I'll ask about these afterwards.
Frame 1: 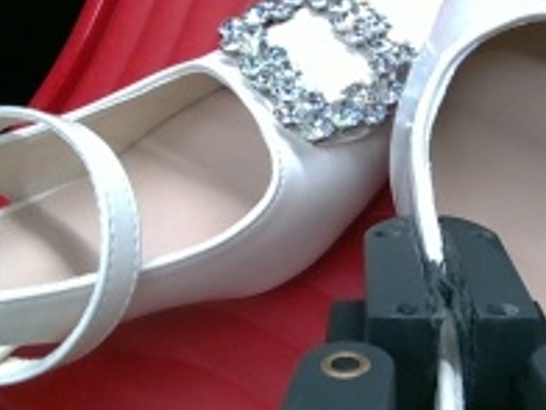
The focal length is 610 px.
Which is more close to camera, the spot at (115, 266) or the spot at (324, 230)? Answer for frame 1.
spot at (115, 266)
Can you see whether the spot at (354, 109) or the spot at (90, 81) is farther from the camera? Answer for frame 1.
spot at (90, 81)
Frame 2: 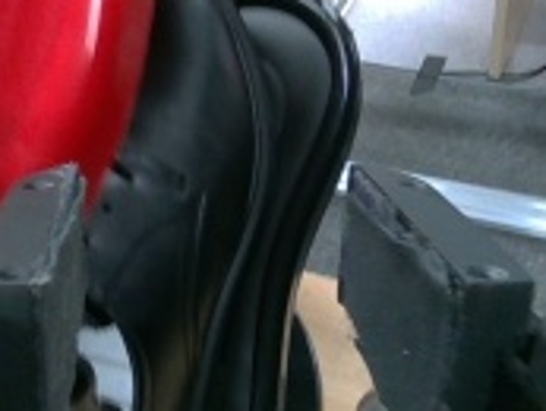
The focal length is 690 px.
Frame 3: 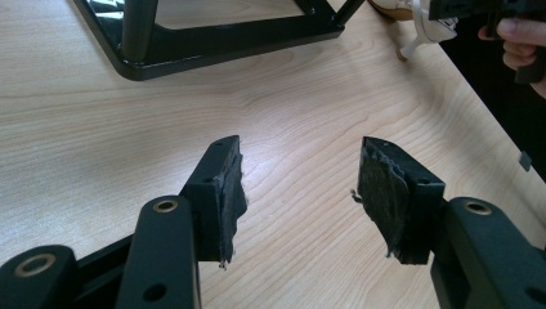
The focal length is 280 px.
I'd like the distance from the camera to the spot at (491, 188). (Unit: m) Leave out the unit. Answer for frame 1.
0.160
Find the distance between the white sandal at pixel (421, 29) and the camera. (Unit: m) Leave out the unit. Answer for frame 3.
0.372
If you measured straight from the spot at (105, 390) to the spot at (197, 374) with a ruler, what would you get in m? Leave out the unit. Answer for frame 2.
0.050
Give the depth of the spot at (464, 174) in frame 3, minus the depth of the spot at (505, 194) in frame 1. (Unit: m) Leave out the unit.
0.187
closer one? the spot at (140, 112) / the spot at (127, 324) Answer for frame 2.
spot at (127, 324)
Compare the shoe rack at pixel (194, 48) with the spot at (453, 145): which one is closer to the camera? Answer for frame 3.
shoe rack at pixel (194, 48)
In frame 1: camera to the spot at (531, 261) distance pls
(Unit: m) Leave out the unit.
0.156
